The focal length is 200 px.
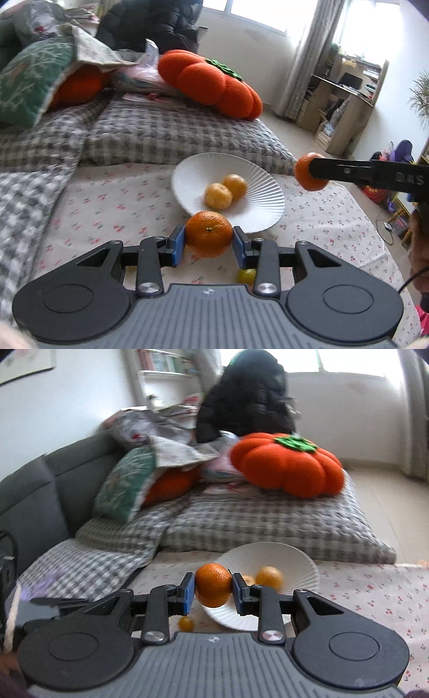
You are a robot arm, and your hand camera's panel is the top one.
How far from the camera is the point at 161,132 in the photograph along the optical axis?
41.9 centimetres

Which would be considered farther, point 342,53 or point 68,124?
point 342,53

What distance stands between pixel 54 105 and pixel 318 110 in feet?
8.341

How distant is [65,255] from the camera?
0.723 feet

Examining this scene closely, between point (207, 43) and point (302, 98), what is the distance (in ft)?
4.264

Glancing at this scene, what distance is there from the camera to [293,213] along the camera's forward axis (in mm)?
411

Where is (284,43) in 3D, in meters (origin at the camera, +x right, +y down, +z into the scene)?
(0.918, -1.698, 1.852)

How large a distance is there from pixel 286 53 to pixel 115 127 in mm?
2424

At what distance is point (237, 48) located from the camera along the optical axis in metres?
1.901

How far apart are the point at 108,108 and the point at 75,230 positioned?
359 millimetres

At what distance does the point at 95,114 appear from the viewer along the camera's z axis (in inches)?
18.87

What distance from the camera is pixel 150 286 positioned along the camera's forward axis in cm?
6.1

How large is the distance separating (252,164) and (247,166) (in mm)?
12

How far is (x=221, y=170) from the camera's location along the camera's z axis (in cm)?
42.1

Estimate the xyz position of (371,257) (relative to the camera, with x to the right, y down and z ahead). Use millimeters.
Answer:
(401, 179, 339)

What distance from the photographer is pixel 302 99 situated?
2084mm

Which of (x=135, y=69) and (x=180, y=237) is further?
(x=135, y=69)

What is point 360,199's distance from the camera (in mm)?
1257

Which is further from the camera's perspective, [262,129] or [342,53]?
[342,53]

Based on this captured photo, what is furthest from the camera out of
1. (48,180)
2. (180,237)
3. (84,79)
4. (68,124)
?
(84,79)

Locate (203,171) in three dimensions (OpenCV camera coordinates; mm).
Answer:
(-10, -24, 399)

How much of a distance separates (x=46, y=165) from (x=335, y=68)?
2891 mm

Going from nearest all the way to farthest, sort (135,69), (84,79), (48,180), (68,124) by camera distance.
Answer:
1. (48,180)
2. (68,124)
3. (84,79)
4. (135,69)
